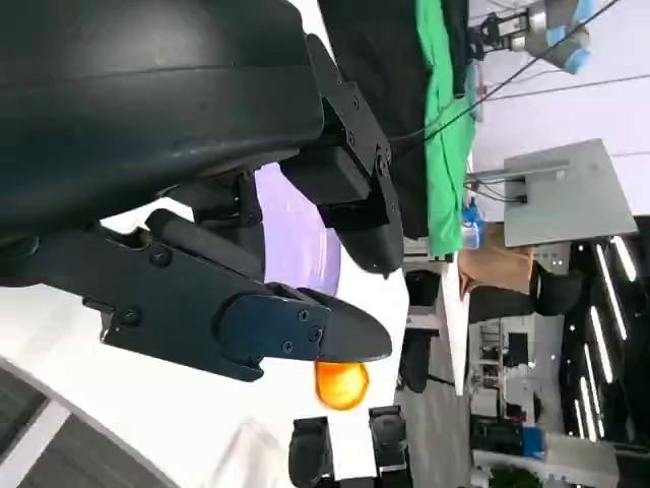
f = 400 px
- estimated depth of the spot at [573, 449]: 511.3 cm.
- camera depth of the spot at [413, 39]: 72.5 cm.
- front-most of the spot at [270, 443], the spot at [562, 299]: The spot at [270, 443].
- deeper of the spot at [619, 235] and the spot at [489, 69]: The spot at [489, 69].
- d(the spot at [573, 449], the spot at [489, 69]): 527.8 cm.
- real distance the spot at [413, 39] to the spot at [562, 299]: 158.9 cm.
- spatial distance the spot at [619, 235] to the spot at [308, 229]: 111.9 cm.
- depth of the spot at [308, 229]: 45.4 cm.
